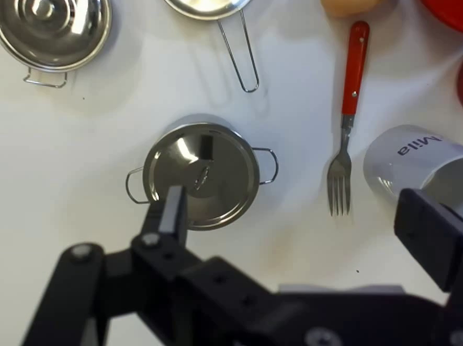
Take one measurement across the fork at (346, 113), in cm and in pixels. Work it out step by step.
Real size ≈ 19.4 cm
Opposite edges: (336, 214), (357, 22)
Size in the image = √((357 - 336)² + (214 - 22)²) = 193 px
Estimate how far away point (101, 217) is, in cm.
40.8
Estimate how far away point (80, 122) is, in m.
0.376
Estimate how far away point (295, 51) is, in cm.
36.0
